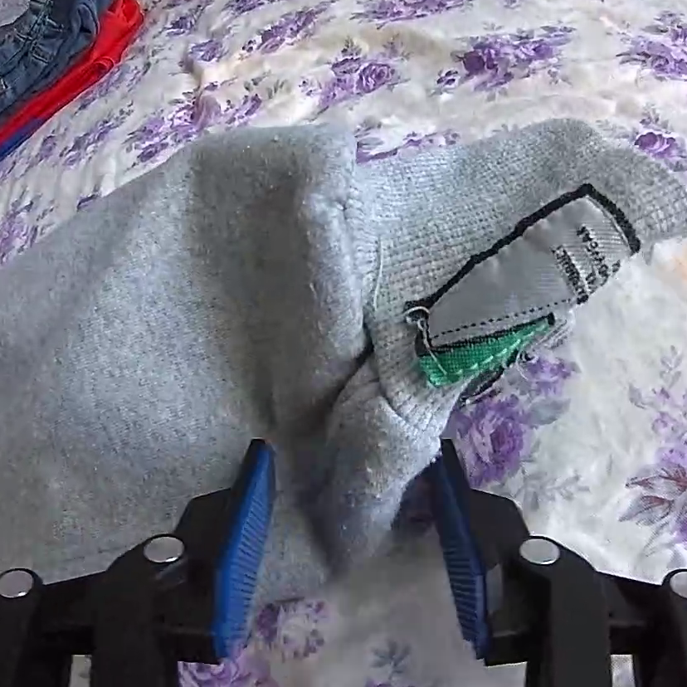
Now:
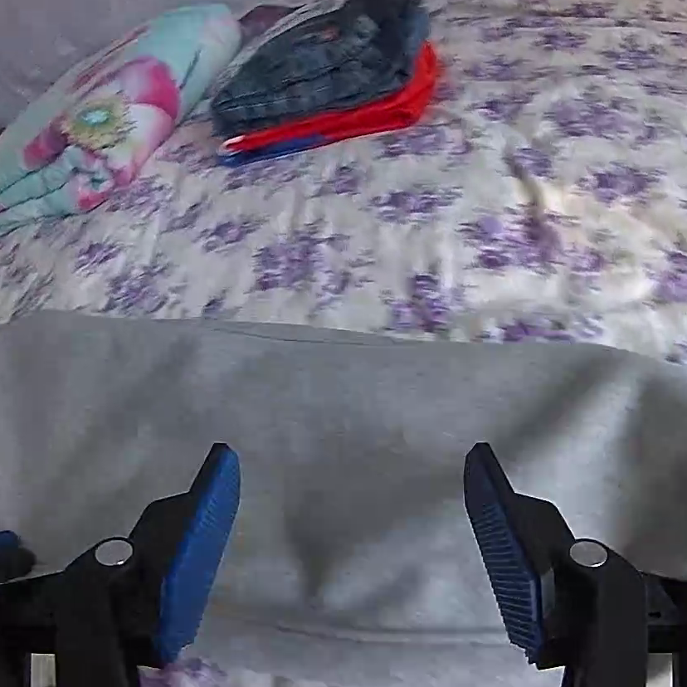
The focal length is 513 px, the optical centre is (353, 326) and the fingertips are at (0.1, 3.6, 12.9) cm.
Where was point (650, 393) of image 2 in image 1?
[201, 178]
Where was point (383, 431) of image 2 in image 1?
out of view
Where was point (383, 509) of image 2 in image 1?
[7, 425]
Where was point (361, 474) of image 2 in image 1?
out of view
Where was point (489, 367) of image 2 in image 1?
[69, 235]
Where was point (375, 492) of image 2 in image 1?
[8, 411]
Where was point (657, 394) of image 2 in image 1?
[207, 173]
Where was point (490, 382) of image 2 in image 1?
[68, 248]
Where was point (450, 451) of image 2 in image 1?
[34, 334]
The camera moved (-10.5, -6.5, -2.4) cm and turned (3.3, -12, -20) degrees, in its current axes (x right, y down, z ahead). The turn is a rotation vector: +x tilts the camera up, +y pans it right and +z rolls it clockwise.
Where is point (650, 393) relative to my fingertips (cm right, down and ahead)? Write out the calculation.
Match in image 1: (201, 178)
Lens distortion: too large to triangulate
Estimated depth ≈ 15.9 cm
Right of the camera ≈ 10.5 cm
Down from the camera ≈ 2.4 cm
Offset = (right, down, depth) - fingertips = (10.5, 2.4, 15.9) - (0.1, 3.6, 12.9) = (10.4, -1.2, 3.0) cm
Is that point where the fingertips would close? no
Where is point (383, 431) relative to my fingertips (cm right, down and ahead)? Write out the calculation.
Match in image 1: out of view, so can't triangulate
Estimated depth ≈ 21.3 cm
Right of the camera = (x - centre x) * depth / focal length = (383 - 353) * 21.3 / 513 = 1.2 cm
Down from the camera = (y - centre y) * depth / focal length = (431 - 326) * 21.3 / 513 = 4.4 cm
Offset = (right, down, depth) - fingertips = (1.2, 4.4, 21.3) - (0.1, 3.6, 12.9) = (1.1, 0.8, 8.4) cm
Is that point where the fingertips would close? no
